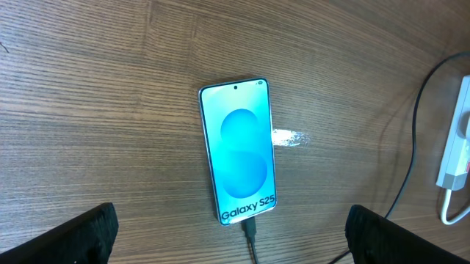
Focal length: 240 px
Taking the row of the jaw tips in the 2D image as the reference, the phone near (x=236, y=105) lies above it.
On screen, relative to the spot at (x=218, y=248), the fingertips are higher.
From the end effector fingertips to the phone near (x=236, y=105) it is 14.0 centimeters.
